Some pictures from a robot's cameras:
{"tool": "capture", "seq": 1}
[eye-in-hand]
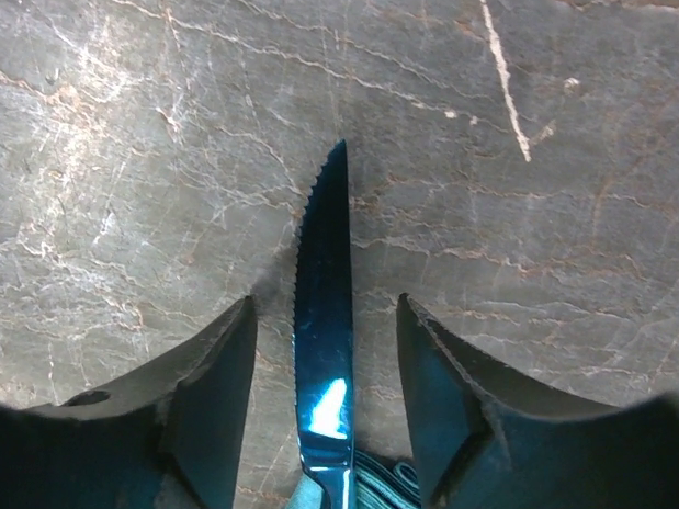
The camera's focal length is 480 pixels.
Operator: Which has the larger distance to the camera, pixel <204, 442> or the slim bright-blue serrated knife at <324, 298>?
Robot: The slim bright-blue serrated knife at <324, 298>
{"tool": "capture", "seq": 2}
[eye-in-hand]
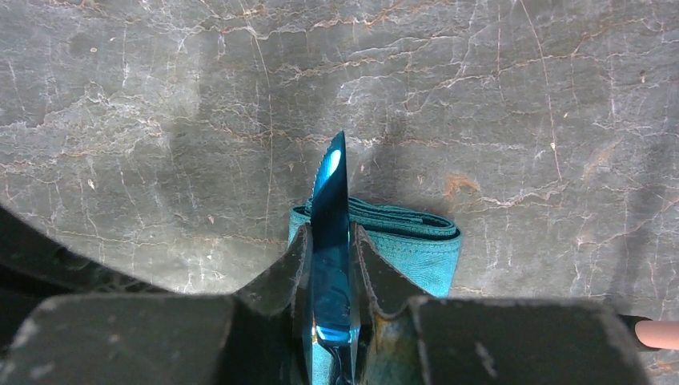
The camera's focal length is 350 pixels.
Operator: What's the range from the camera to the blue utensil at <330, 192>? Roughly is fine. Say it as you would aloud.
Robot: Thirteen centimetres
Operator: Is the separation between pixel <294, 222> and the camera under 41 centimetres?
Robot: Yes
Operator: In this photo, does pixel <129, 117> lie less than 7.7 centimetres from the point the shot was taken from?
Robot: No
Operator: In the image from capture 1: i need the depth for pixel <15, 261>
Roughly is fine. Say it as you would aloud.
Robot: Fourteen centimetres
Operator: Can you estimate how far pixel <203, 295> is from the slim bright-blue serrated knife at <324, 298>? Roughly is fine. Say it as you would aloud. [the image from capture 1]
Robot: Four centimetres
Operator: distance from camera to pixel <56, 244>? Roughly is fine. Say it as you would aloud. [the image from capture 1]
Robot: Fourteen centimetres
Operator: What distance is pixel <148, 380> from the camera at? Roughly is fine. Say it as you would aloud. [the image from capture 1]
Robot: Eight centimetres
